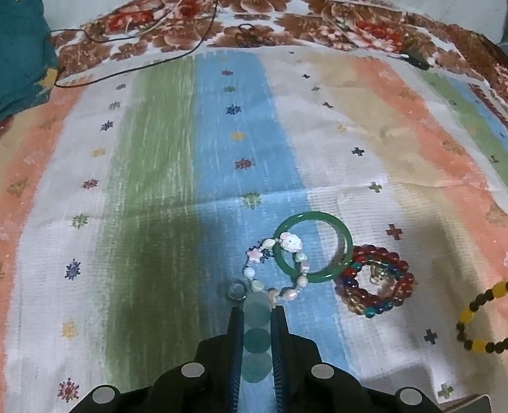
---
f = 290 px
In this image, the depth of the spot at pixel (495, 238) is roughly 28.0 centimeters.
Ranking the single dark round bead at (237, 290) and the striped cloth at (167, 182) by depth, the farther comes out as the striped cloth.
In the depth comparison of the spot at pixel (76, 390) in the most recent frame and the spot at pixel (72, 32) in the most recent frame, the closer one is the spot at pixel (76, 390) in the most recent frame.
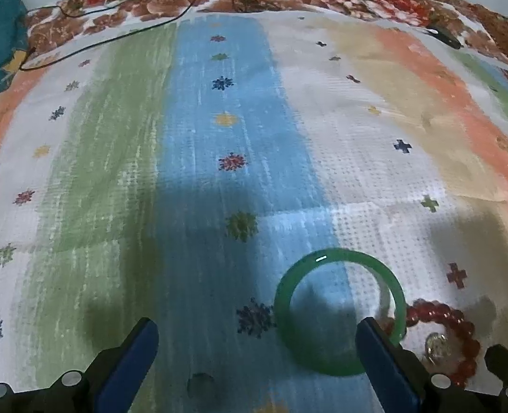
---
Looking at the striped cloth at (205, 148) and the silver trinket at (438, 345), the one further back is the striped cloth.
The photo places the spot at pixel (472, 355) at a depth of 12.9 centimeters.
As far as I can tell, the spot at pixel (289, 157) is 21.6 centimeters from the camera.
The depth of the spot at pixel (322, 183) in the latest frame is 20.1 centimeters.
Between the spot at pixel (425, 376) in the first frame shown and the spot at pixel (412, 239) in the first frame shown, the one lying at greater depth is the spot at pixel (412, 239) in the first frame shown.
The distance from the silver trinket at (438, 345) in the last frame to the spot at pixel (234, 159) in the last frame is 19.2 centimeters.
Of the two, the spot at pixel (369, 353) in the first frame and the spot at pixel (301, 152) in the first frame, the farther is the spot at pixel (301, 152) in the first frame.
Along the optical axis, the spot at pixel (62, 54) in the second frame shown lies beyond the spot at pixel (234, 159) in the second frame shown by 15.0 centimeters.
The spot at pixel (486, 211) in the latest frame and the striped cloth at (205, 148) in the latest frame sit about 24.6 centimeters from each other.
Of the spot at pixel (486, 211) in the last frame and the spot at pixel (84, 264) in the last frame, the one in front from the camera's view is the spot at pixel (84, 264) in the last frame.
